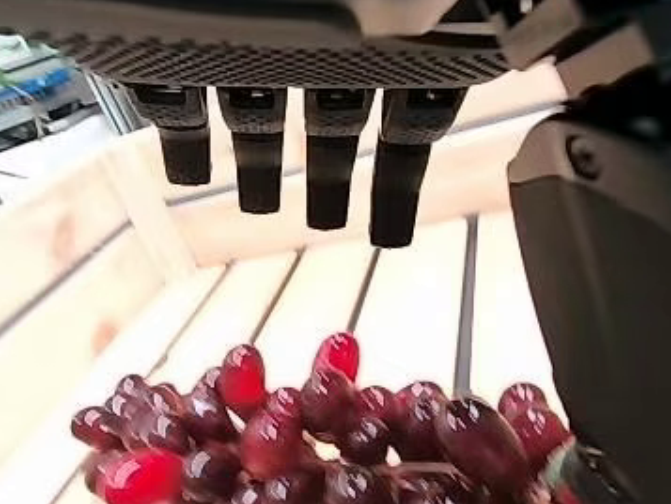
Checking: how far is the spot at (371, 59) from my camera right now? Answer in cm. The depth is 7.4 centimetres.
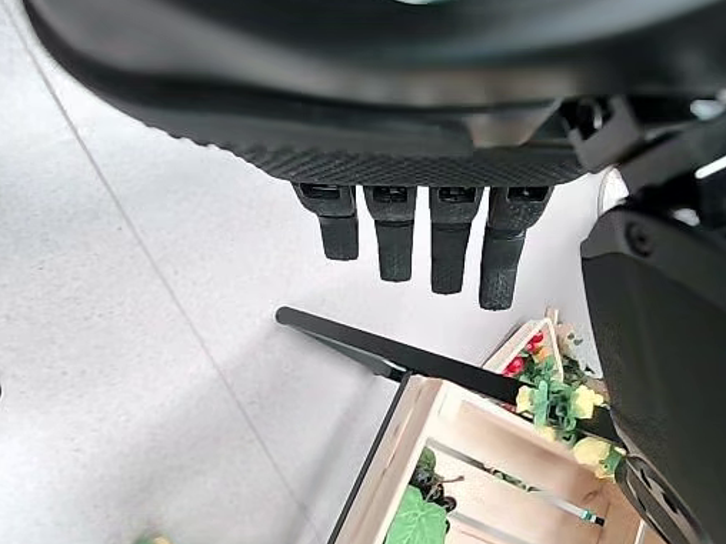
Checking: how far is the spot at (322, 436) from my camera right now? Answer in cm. The depth is 85.8 centimetres.
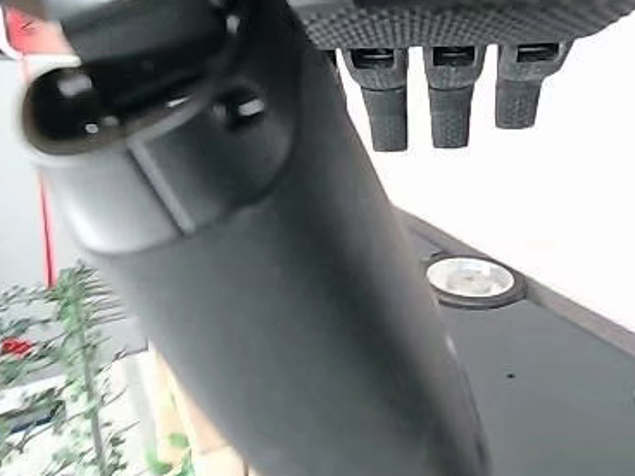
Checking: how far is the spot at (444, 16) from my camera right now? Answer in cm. The depth is 7.6 centimetres.
